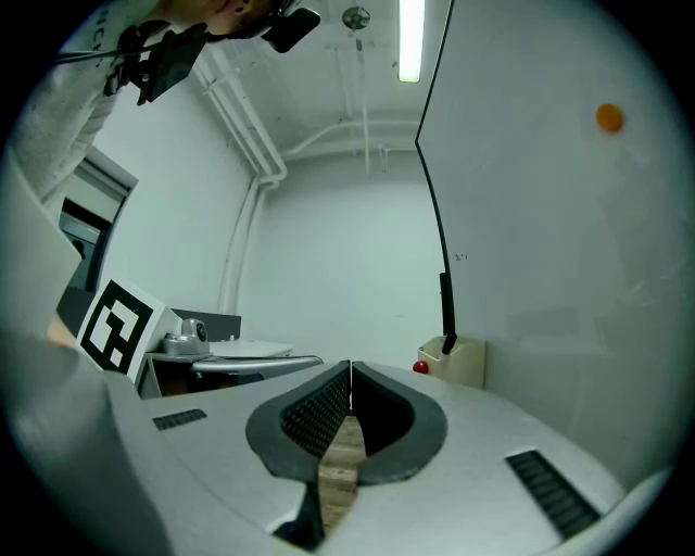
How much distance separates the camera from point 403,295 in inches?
62.98

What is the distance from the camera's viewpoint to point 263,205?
2013mm

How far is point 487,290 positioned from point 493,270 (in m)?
0.041

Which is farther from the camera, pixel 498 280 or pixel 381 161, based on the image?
pixel 381 161

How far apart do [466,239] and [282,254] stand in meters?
1.863

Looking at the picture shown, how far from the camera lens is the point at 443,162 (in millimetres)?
372

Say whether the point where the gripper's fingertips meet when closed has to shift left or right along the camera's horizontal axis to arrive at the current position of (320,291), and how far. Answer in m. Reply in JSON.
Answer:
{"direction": "left", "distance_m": 0.289}

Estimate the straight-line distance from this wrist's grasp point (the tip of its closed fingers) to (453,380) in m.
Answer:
0.267

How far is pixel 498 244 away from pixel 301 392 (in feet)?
1.137

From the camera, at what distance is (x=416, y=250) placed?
1.661 metres

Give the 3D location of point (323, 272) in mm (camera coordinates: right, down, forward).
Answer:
(-277, -53, 1753)

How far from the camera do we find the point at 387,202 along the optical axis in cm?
180.7

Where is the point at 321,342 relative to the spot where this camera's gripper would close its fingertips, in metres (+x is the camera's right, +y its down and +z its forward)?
(-0.272, 0.634, 1.526)

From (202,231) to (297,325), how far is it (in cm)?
137.5

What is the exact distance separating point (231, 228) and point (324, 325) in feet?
5.049

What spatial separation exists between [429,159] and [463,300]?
1.539 feet

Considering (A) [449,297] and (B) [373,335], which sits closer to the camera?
(A) [449,297]

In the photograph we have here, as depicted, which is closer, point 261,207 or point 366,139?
point 366,139

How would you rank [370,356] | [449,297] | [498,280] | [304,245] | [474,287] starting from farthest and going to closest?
[304,245]
[370,356]
[449,297]
[474,287]
[498,280]

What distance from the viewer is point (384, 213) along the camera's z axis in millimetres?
1785

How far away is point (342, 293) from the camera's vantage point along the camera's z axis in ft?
5.531

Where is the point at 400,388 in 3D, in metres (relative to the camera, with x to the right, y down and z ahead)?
(0.024, 0.053, 0.067)

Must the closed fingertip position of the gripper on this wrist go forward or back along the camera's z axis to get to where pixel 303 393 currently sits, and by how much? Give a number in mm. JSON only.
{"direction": "back", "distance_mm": 46}

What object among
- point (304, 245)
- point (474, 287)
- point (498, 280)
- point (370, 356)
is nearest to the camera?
point (498, 280)

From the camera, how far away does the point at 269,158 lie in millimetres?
1698

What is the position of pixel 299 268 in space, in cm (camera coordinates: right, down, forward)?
(-55.6, -9.1, 179.4)

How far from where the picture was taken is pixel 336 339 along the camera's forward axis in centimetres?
161.7
